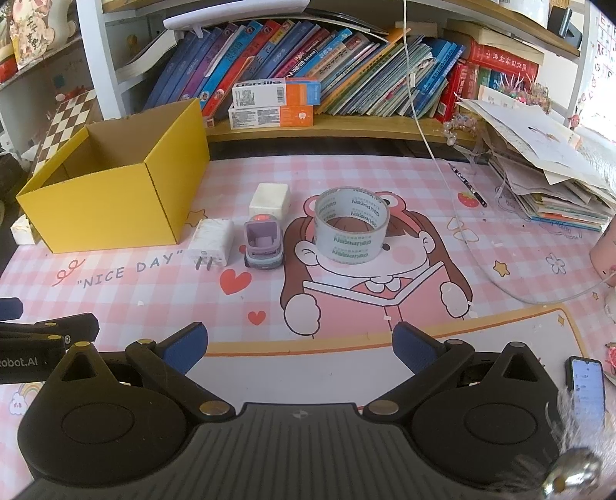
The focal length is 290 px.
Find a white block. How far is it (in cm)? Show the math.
Pixel: (212, 238)
Opposite edges: (191, 239), (232, 244)
Size in the image = sqrt((232 - 191)**2 + (244 - 239)**2) = 41 px
Actual size ~ 4.6 cm
Depth = focal length * actual size / size in the image = 290 * 4.6 / 41 = 32.5 cm
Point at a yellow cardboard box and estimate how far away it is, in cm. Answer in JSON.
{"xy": [120, 186], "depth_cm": 25.6}
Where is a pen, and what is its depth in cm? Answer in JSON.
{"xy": [473, 191], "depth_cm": 39.5}
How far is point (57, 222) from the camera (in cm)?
28.0
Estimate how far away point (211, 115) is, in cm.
46.7
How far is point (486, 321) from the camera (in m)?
0.25
